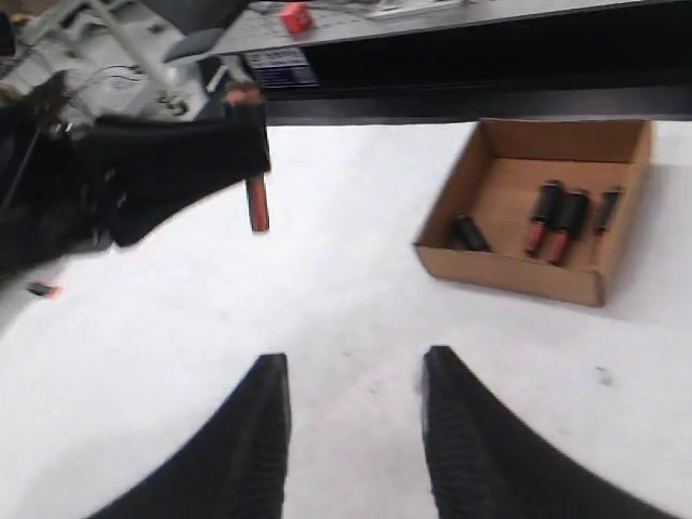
[INFO] the box at (508, 276) est. width: 17.2cm
[INFO] 3D dist the box at (508, 276) to the bolt at (255, 203): 27.3cm
